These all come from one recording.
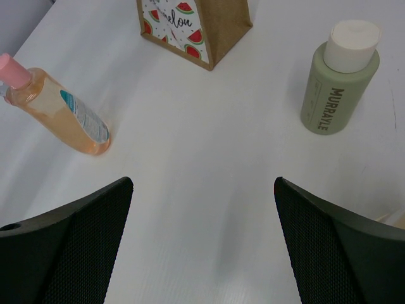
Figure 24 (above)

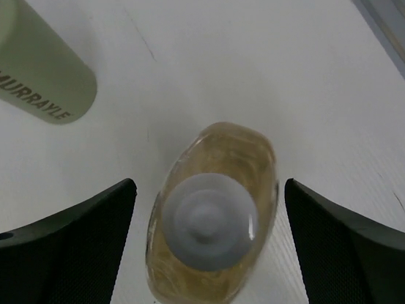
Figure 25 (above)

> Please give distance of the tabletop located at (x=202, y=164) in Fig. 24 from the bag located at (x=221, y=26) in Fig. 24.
Around 24.4 cm
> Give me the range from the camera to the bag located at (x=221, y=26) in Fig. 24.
Around 42.8 cm
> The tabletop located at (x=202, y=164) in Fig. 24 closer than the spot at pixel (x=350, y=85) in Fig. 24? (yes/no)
No
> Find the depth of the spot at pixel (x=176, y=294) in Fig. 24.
Around 32.4 cm
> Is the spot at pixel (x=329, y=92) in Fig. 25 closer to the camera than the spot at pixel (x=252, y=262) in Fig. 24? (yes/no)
Yes
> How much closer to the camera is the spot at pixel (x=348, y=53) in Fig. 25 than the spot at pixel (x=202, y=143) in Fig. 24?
13.1 cm
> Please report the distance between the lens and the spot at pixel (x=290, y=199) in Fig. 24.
Around 12.3 cm
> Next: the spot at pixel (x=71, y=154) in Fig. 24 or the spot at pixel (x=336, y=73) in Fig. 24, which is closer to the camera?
The spot at pixel (x=336, y=73) in Fig. 24
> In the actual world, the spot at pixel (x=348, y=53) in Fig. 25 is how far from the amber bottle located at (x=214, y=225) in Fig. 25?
Around 26.9 cm
